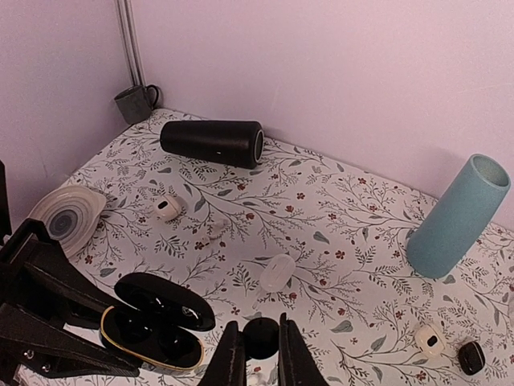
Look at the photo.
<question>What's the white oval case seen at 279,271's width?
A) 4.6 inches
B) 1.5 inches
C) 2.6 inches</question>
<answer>B</answer>
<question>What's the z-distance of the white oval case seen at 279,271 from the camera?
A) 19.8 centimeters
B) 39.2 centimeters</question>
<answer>B</answer>
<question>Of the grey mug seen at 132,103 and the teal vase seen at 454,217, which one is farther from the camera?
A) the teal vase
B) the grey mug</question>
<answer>B</answer>
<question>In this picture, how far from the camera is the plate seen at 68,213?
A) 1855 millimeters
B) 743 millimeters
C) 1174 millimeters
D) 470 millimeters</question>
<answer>D</answer>
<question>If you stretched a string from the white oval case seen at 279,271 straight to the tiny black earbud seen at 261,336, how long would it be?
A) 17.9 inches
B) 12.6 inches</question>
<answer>B</answer>
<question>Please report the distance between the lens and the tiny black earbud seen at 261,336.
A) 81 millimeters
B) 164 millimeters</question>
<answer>A</answer>
